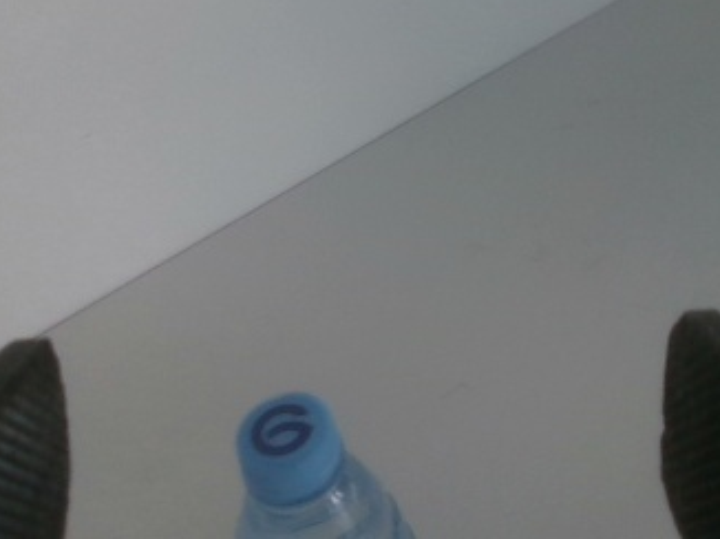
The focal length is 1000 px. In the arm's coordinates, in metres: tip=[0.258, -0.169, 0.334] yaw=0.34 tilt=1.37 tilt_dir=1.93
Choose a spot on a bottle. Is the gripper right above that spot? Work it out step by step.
Bottle: at (319, 498)
Spot straight below the gripper: below the picture
Error right in the picture ≈ -0.032 m
Error up in the picture ≈ 0.112 m
Picture right, in the arm's axes = (cos(yaw), sin(yaw)) = (cos(0.34), sin(0.34)) = (0.943, 0.333)
Picture up, in the arm's axes = (-sin(yaw), cos(yaw)) = (-0.333, 0.943)
Move = error right · picture right + error up · picture up = -0.032 · (0.943, 0.333) + 0.112 · (-0.333, 0.943) = (-0.067, 0.095) m
New position = tip + move = (0.258, -0.169) + (-0.067, 0.095) = (0.191, -0.074) m
Length of the move = √((-0.067)² + 0.095²) = 0.116 m
Lined up (within 0.02 m)? 0.116 ≥ 0.02, so no
